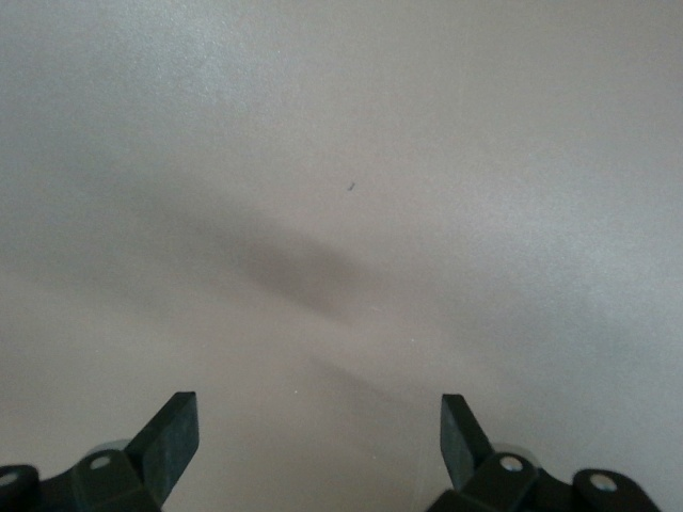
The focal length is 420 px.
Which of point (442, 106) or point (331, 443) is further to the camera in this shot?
point (331, 443)

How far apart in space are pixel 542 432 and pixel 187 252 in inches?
8.92

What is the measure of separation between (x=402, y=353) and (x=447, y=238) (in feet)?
0.226

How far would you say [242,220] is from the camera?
21.9cm

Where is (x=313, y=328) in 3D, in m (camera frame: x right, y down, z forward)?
(-0.018, 0.038, 0.231)

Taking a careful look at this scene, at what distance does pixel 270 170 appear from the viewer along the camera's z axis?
21.3 cm

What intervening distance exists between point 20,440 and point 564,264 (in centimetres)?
33.6

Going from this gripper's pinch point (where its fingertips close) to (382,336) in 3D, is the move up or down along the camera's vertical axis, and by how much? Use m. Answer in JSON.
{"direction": "up", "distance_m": 0.020}

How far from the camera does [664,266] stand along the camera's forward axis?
0.216m

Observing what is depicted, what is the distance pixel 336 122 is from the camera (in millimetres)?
207

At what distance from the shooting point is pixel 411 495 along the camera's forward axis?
9.88 inches

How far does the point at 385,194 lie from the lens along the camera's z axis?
0.213 m

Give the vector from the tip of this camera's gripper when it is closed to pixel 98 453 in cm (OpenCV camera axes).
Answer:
(-5.3, -1.3, -5.9)

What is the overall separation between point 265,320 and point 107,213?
10.3 cm

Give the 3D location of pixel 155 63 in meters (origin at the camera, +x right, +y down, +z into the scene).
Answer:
(-0.095, -0.098, 0.204)

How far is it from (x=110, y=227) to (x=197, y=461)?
0.149 metres

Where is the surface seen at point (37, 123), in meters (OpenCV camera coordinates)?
(-0.159, -0.071, 0.213)

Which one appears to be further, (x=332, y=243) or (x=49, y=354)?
(x=49, y=354)

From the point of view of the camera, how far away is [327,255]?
8.72 inches

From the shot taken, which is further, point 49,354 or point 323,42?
point 49,354

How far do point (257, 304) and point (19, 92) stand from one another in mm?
163

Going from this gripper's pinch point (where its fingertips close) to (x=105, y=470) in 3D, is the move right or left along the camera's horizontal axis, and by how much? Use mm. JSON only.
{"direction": "left", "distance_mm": 48}

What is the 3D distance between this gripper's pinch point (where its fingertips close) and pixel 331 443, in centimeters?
9.4

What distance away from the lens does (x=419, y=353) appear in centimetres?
23.1

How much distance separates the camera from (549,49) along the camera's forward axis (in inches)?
7.72
